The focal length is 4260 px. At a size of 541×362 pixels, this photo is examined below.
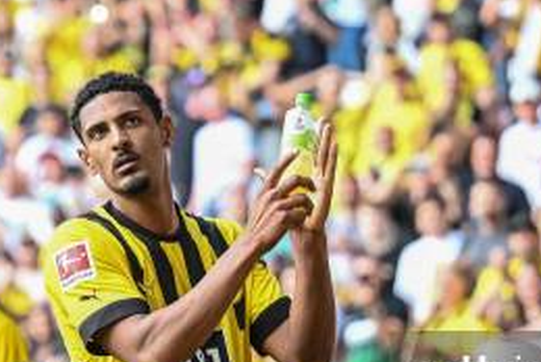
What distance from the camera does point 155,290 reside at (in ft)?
41.5

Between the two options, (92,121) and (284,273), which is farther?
(284,273)

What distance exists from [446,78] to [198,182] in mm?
3226

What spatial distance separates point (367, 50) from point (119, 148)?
2013 centimetres

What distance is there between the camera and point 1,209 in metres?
35.0

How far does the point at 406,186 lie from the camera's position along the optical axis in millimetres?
30096

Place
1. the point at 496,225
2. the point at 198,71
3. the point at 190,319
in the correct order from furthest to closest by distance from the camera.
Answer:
the point at 198,71 > the point at 496,225 > the point at 190,319

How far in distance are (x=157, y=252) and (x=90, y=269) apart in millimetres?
490

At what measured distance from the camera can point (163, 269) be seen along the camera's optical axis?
12748 millimetres

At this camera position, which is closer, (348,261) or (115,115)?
(115,115)

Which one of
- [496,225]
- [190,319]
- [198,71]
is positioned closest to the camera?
[190,319]

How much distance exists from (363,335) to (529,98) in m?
2.46

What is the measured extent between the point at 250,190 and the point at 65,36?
5742mm

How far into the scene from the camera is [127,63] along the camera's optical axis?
35.6 m

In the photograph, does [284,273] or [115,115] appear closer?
[115,115]

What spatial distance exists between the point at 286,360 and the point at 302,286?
1.53 feet

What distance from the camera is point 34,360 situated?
99.9 feet

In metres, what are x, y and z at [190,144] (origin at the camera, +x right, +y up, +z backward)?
(-0.63, 0.29, -33.57)

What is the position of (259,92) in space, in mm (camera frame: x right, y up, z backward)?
(-90, 694, -33422)

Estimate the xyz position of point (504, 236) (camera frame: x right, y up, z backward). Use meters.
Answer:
(1.55, -0.37, -28.20)

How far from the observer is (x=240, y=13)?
34.6 metres

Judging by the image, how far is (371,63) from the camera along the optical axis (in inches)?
1264

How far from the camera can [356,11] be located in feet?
108
